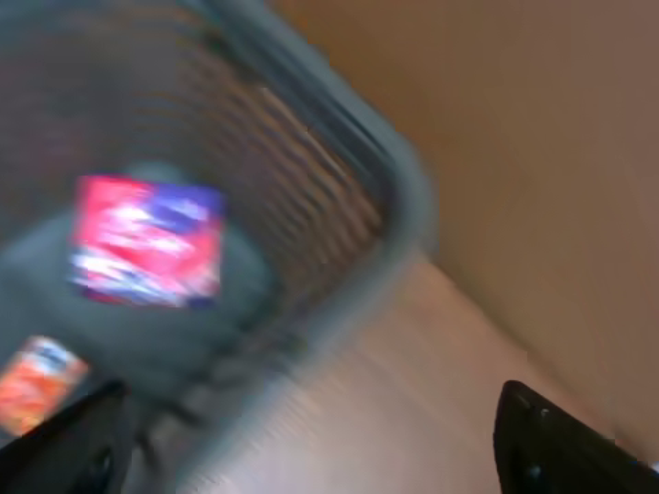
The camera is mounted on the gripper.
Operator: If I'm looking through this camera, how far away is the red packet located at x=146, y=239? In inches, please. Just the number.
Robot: 16.9
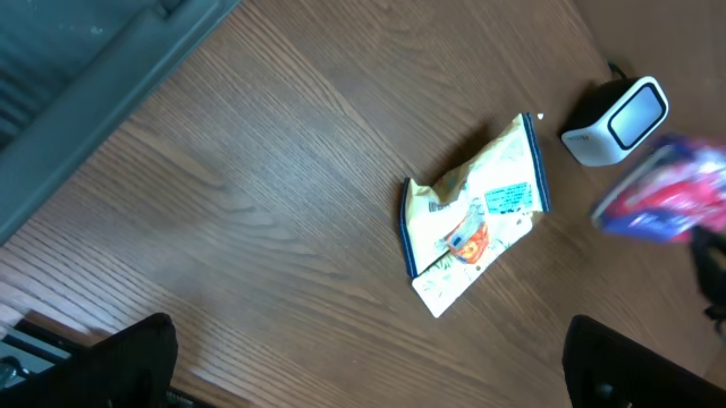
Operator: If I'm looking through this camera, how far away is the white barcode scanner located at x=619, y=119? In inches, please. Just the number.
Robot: 21.0
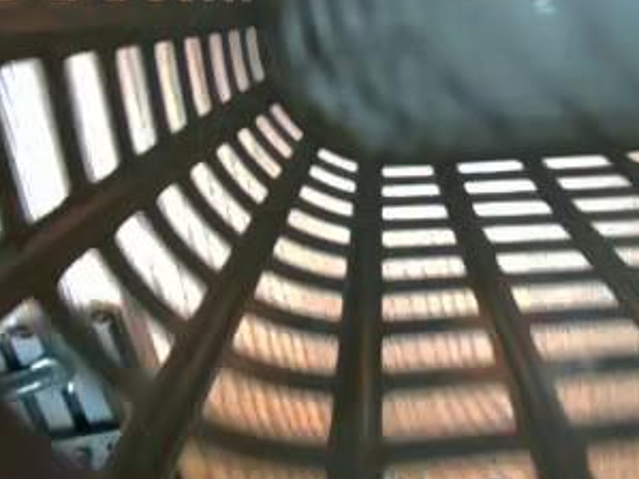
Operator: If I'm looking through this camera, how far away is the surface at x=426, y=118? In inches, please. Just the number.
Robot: 12.3
